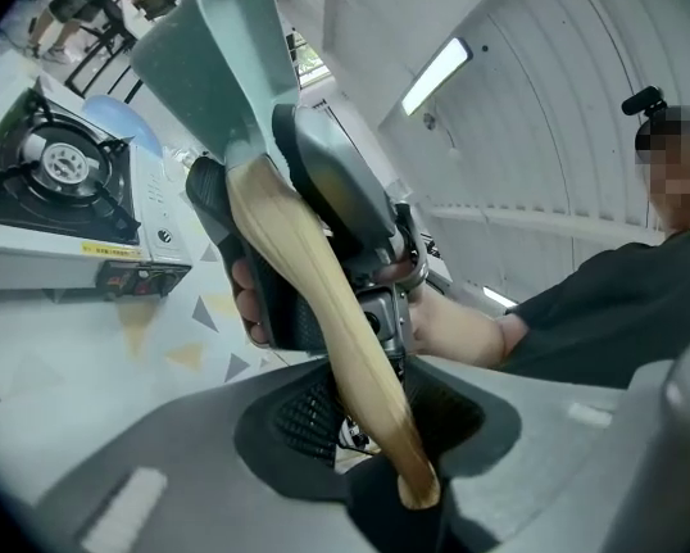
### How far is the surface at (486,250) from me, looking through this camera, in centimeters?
265.5

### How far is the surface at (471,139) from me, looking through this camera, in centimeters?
157.0

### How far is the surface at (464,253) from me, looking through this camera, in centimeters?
341.3

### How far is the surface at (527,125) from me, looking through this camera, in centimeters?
89.5

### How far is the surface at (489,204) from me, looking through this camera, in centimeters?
198.6

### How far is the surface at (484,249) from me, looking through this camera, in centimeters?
270.0

